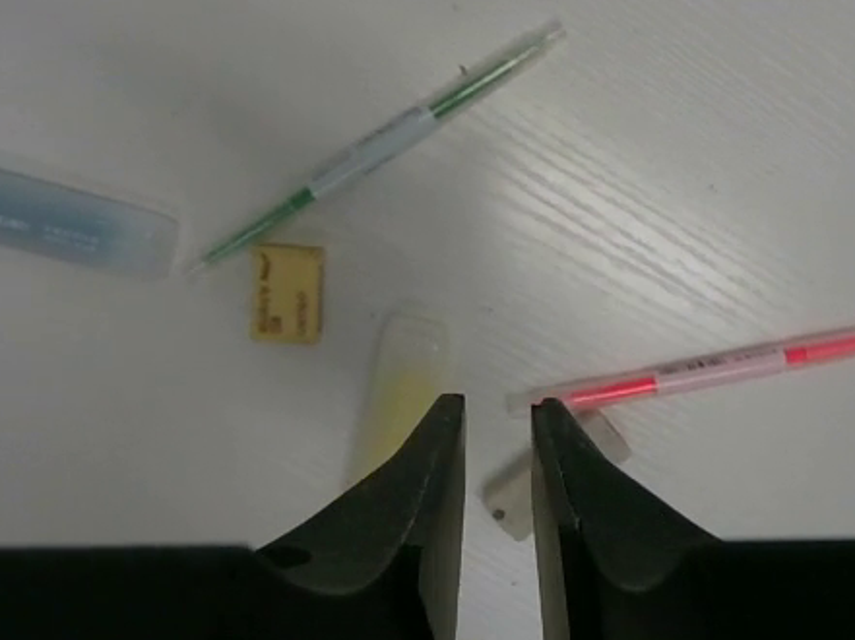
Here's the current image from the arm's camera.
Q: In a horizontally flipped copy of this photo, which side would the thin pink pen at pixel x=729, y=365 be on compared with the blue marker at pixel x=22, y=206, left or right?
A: Left
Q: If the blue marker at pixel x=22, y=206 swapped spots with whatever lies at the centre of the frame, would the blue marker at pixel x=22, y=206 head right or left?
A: Right
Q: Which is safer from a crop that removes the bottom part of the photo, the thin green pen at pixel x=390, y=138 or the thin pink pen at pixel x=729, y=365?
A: The thin green pen
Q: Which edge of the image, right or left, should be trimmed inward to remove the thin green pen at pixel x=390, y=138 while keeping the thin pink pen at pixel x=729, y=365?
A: Left
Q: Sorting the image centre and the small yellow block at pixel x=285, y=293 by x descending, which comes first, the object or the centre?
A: The centre
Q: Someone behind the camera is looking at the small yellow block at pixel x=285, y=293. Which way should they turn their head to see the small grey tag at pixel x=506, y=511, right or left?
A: Right
